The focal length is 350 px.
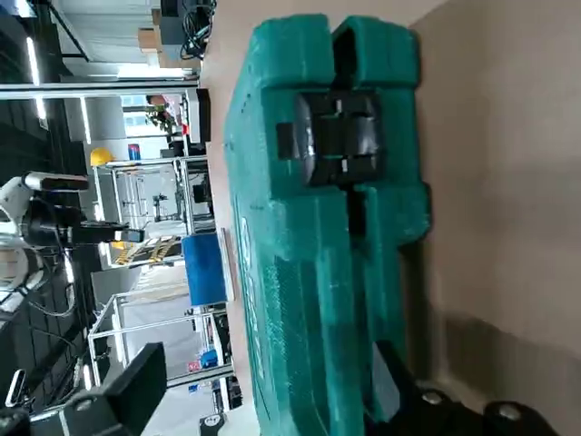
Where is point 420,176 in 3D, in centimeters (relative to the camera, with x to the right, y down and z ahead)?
(7.0, -2.3, 19.1)

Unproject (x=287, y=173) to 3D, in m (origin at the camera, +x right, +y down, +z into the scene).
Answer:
(-0.002, -0.023, 0.172)

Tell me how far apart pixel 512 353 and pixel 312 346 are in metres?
0.102

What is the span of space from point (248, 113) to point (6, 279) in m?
0.573

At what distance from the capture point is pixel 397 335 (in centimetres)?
18.1

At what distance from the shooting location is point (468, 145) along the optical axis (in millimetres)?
158

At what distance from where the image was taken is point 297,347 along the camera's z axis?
0.684 feet

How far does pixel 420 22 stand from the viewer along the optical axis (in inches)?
6.95

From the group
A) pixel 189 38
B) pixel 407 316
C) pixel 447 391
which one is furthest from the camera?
pixel 189 38

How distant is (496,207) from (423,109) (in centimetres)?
6.6

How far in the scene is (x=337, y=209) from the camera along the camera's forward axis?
0.170 meters

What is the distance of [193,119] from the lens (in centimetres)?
109.5

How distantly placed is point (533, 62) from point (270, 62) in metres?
0.106

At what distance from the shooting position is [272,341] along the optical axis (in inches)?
8.58

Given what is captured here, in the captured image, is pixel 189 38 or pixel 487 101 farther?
pixel 189 38

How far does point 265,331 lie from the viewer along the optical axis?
22.7 cm

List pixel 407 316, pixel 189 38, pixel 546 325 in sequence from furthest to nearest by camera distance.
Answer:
pixel 189 38, pixel 407 316, pixel 546 325

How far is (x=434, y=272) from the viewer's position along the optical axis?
0.191m

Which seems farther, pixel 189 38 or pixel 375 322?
pixel 189 38

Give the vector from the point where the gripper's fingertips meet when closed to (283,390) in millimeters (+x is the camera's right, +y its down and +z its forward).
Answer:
(4, 50, 60)

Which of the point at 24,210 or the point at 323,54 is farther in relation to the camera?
the point at 24,210

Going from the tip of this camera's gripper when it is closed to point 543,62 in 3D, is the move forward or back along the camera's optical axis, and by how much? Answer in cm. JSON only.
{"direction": "back", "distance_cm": 3.3}

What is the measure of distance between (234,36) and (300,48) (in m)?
0.511

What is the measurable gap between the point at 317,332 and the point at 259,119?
0.124 m

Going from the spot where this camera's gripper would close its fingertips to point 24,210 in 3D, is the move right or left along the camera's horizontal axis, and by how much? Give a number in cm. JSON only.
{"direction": "left", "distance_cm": 38.9}

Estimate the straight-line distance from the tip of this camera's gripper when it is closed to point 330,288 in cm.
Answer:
3.8

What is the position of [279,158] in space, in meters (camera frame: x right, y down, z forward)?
(-0.006, -0.030, 0.171)
